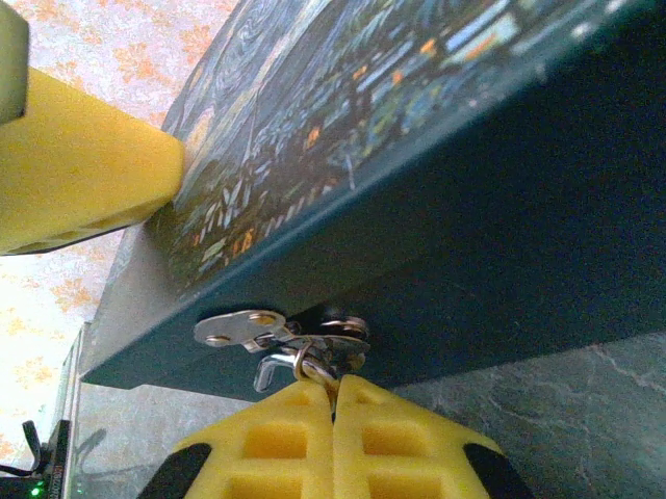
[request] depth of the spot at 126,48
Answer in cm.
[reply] The estimated depth of the spot at 126,48 from the camera is 56.3 cm.
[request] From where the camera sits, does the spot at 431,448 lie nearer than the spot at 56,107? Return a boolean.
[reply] True
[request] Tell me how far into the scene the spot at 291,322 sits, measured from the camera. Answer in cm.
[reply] The image puts the spot at 291,322 at a depth of 8.0 cm.
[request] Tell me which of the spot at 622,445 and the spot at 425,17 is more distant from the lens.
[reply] Looking at the spot at 622,445 and the spot at 425,17, the one further back is the spot at 622,445.
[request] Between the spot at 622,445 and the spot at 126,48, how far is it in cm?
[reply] The vector from the spot at 126,48 to the spot at 622,445 has a length of 67.6 cm.
